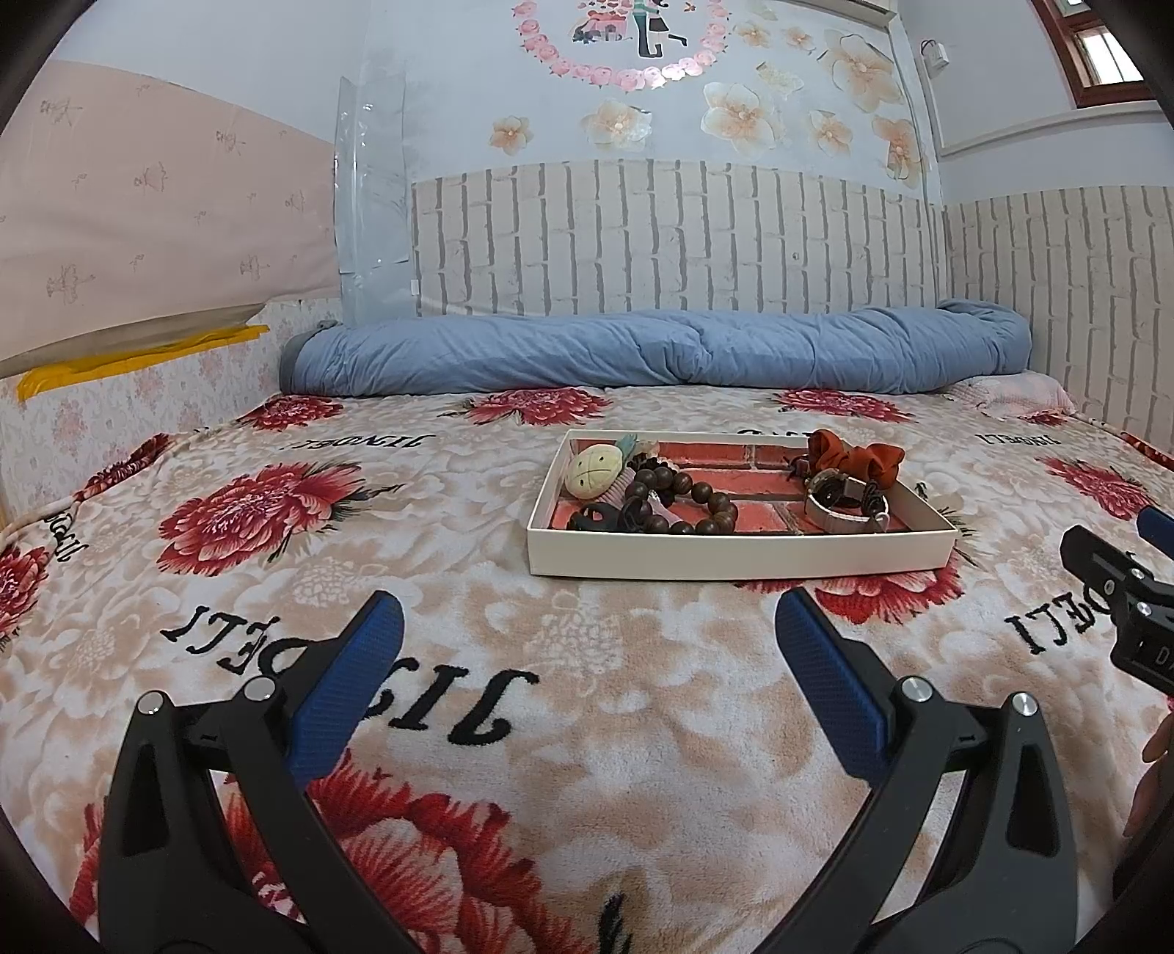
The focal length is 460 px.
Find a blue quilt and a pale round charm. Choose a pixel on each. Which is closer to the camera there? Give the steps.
Blue quilt: pixel (870, 349), depth: about 85.5 cm
Pale round charm: pixel (593, 472), depth: about 37.5 cm
Compare the depths: 37.5 < 85.5
Closer: pale round charm
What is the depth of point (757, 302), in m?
1.246
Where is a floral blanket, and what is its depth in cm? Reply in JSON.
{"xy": [572, 766], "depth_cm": 16.1}
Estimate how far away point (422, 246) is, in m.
1.223
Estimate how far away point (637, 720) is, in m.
0.188
